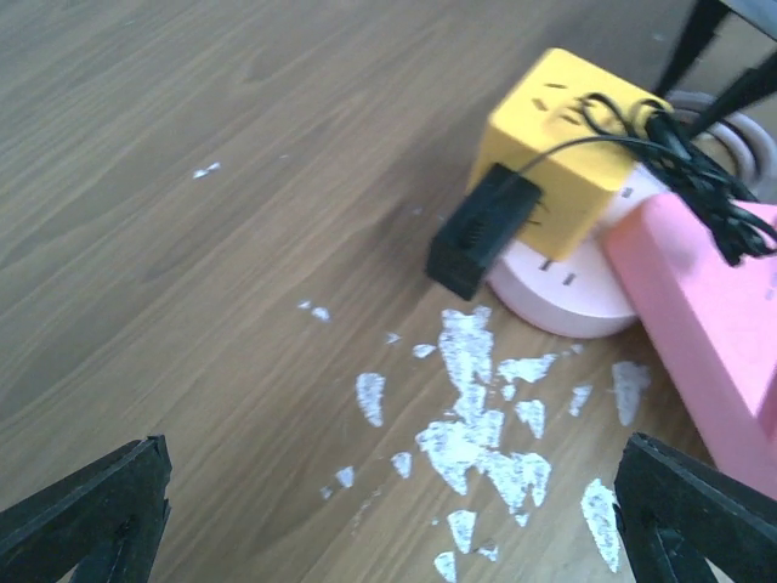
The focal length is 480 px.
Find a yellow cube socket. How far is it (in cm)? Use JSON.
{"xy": [559, 134], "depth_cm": 19.1}
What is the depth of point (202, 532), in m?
0.213
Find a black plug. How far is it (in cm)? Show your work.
Pixel: (482, 231)
Edges: (441, 284), (519, 174)
Span in pixels = √((519 - 441)² + (284 - 174)²) = 135 px
Real span ≈ 5.7 cm
Depth = focal length × real span / span in pixels = 480 × 5.7 / 135 = 20.3 cm
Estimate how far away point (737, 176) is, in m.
0.293
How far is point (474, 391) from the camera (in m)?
0.238
